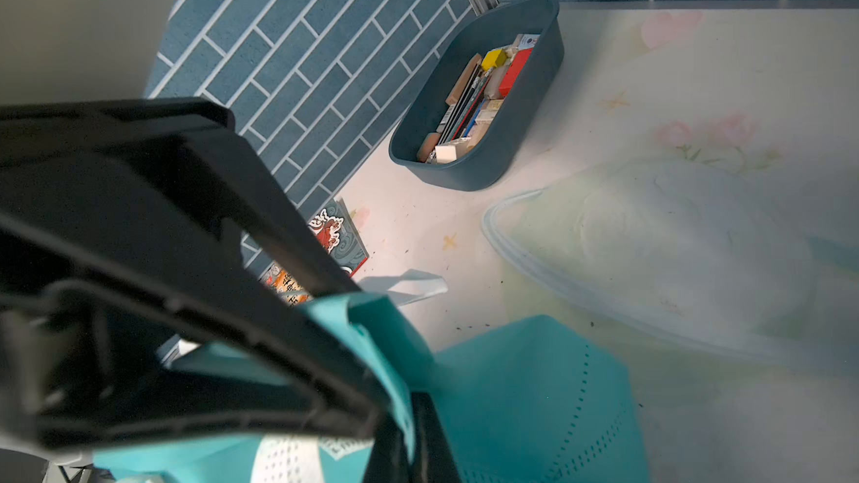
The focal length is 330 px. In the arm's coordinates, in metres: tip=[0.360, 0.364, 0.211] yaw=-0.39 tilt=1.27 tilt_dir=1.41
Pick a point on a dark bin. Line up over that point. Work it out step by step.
Dark bin: pixel (520, 128)
Spot straight below the gripper: (580, 479)
Offset right in the picture ≈ 0.044 m (measured parallel to the ground, though from here the point appears left of the landing spot)
Offset up in the picture ≈ 0.306 m
Picture right, in the arm's axes = (cos(yaw), sin(yaw)) = (cos(-0.39), sin(-0.39)) = (0.925, -0.380)
Picture up, in the arm's axes = (-sin(yaw), cos(yaw)) = (0.380, 0.925)
Move = offset right × picture right + offset up × picture up = 0.044 × (0.925, -0.380) + 0.306 × (0.380, 0.925) = (0.157, 0.266) m
Target = tip + move = (0.360, 0.364) + (0.157, 0.266) = (0.517, 0.630) m
Distance to move = √(0.157² + 0.266²) = 0.309 m
Lined up before moving (within 0.02 m)? 0.309 ≥ 0.02, so no
